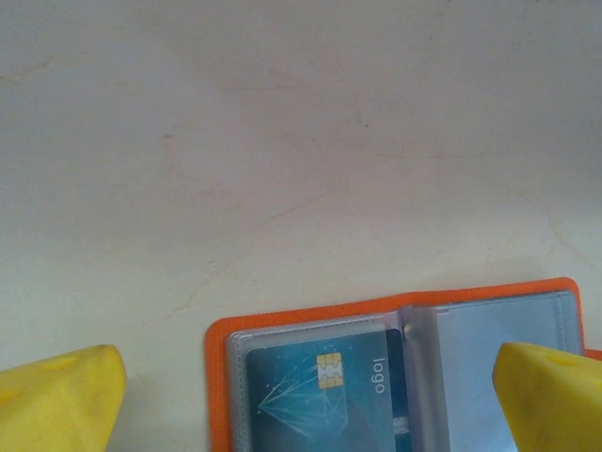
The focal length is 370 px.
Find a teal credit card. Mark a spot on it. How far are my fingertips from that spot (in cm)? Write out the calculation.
Where the fingertips would meet: pixel (307, 363), depth ≈ 9.4 cm
Teal credit card: pixel (331, 395), depth ≈ 12.1 cm
Forward = object depth - fingertip depth = 12.1 - 9.4 = 2.7 cm
Right of the fingertips ≈ 0.8 cm
Down from the fingertips ≈ 2.1 cm
Distance = √(forward² + right² + down²) = √(2.7² + 0.8² + 2.1²) = 3.5 cm
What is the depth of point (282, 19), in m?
0.14
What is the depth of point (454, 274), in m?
0.15
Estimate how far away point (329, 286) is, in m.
0.14
